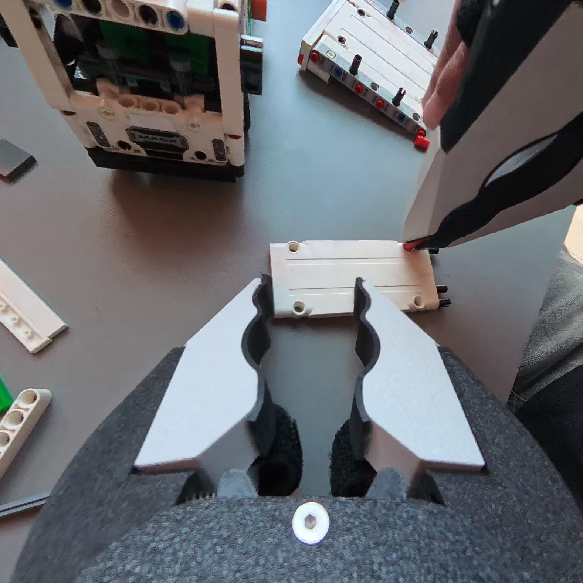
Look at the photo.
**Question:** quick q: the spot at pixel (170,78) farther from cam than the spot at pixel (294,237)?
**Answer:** no

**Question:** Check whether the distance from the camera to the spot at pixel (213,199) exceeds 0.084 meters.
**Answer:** yes

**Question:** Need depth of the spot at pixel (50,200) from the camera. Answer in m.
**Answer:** about 0.157 meters

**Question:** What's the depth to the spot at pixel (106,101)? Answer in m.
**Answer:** about 0.129 meters

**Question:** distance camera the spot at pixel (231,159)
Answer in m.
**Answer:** about 0.151 meters

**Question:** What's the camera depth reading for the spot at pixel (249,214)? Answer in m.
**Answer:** about 0.167 meters

